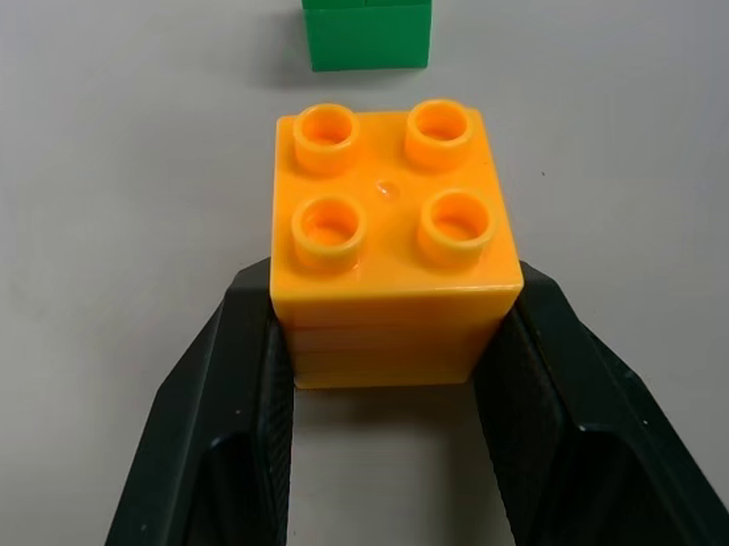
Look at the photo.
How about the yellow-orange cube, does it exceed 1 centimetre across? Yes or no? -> yes
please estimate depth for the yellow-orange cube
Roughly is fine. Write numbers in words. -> seven centimetres
